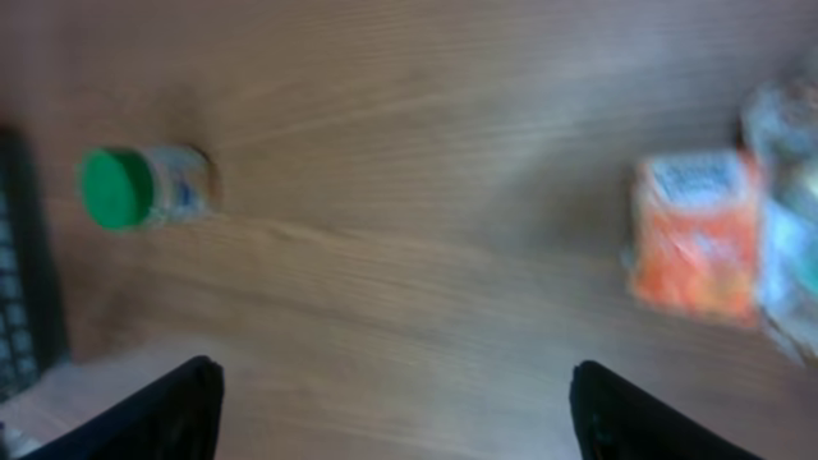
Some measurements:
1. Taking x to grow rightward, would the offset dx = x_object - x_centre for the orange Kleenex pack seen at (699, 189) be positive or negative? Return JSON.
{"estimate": "positive"}
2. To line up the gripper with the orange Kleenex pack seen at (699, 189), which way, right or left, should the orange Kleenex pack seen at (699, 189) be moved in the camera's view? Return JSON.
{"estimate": "left"}
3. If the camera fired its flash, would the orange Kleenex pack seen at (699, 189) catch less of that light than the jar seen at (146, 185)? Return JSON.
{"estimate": "no"}
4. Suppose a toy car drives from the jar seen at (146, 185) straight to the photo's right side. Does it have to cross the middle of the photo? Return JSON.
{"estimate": "yes"}
